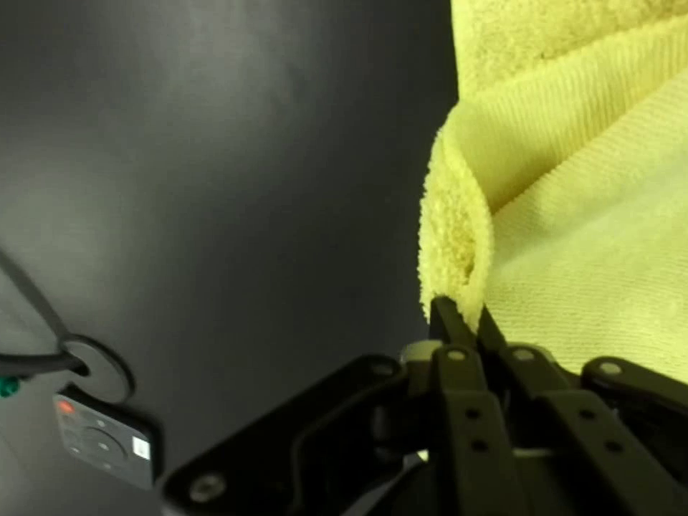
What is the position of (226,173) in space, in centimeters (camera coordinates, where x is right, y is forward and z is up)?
(-5.4, 24.3, 3.9)

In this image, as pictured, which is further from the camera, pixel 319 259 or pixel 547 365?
pixel 319 259

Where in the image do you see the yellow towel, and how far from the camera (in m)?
(648, 286), 0.173 m

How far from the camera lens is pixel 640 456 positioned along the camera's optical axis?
8.3 centimetres

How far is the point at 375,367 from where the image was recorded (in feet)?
0.396

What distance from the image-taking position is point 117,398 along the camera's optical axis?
1.250ft

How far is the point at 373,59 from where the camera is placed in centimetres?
19.0

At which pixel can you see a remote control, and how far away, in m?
[102,438], 0.413 m

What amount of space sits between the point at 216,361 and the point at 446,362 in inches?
9.10

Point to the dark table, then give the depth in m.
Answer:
(226,236), 0.264 m

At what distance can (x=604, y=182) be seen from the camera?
6.24 inches

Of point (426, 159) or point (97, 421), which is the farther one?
point (97, 421)

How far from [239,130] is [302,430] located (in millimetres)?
160

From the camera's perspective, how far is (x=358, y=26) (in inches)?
7.30

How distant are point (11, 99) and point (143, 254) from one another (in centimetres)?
9.7

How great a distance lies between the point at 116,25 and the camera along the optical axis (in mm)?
221

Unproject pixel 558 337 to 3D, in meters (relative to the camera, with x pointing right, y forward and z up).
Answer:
(0.074, 0.178, -0.028)

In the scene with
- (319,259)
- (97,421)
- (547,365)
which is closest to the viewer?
(547,365)

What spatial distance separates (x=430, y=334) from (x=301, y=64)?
0.114 meters

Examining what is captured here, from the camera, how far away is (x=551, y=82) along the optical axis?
0.509 ft
